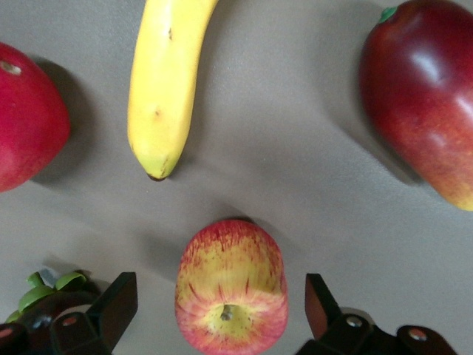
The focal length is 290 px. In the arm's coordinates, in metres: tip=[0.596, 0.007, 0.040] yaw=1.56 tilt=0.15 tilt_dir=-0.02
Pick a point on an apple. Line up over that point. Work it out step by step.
Apple: at (230, 284)
Spot straight below the gripper: (220, 288)
Offset right in the image ≈ 0.007 m
Offset up in the image ≈ 0.013 m
Image right, in the arm's axes = (cos(yaw), sin(yaw)) = (cos(1.56), sin(1.56)) = (0.011, 1.000)
Image up, in the arm's axes = (-sin(yaw), cos(yaw)) = (-1.000, 0.011)
Move = offset right × image right + offset up × image up = 0.007 × (0.011, 1.000) + 0.013 × (-1.000, 0.011) = (-0.013, 0.007) m
Target = tip + move = (0.596, 0.007) + (-0.013, 0.007) = (0.583, 0.014) m
Distance to move = √((-0.013)² + 0.007²) = 0.015 m
Lined up before moving (within 0.02 m)? 0.015 < 0.02, so yes
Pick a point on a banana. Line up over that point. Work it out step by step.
Banana: at (164, 82)
Spot straight below the gripper: (220, 288)
Offset right in the image ≈ -0.024 m
Offset up in the image ≈ 0.114 m
Image right, in the arm's axes = (cos(yaw), sin(yaw)) = (cos(1.56), sin(1.56)) = (0.011, 1.000)
Image up, in the arm's axes = (-sin(yaw), cos(yaw)) = (-1.000, 0.011)
Move = offset right × image right + offset up × image up = -0.024 × (0.011, 1.000) + 0.114 × (-1.000, 0.011) = (-0.114, -0.023) m
Target = tip + move = (0.596, 0.007) + (-0.114, -0.023) = (0.482, -0.016) m
Distance to move = √((-0.114)² + (-0.023)²) = 0.116 m
Lined up before moving (within 0.02 m)? 0.116 ≥ 0.02, so no
